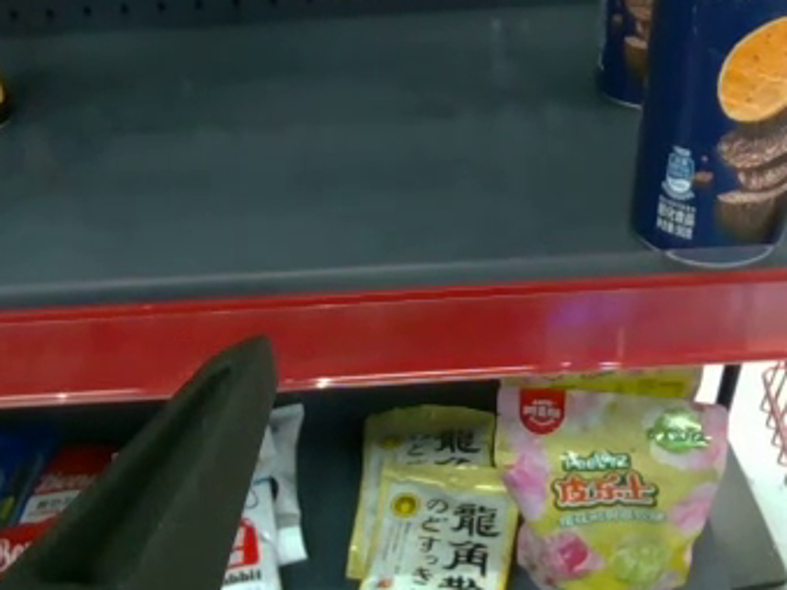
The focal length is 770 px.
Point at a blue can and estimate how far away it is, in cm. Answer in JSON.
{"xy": [748, 19], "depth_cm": 24.0}
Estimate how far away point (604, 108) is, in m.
0.41
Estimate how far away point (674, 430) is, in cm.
55.6
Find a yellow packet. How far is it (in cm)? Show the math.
Pixel: (432, 588)
Endpoints: (375, 556), (506, 573)
Size in the image = sqrt((506 - 375)^2 + (573 - 556)^2) = 132 px
Actual size ≈ 11.6 cm
Depth = focal length * actual size / size in the image = 770 * 11.6 / 132 = 67.7 cm
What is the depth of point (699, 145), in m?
0.27
